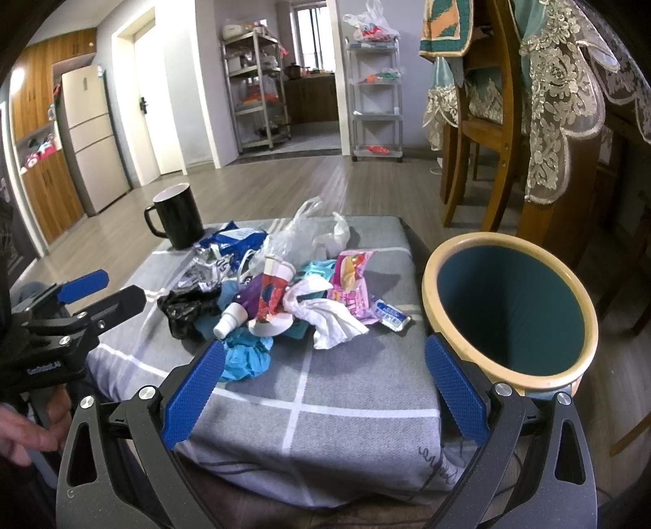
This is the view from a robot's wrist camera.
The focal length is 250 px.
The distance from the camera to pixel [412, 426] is 175 mm.
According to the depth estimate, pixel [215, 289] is 242 mm from the camera.
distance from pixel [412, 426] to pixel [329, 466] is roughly 79 mm
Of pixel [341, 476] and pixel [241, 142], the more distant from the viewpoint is pixel [241, 142].
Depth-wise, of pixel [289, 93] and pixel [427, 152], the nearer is pixel [427, 152].
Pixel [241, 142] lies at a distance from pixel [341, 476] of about 2632 mm.
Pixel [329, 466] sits 164 mm from the camera.
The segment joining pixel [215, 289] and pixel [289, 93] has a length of 3690 mm.
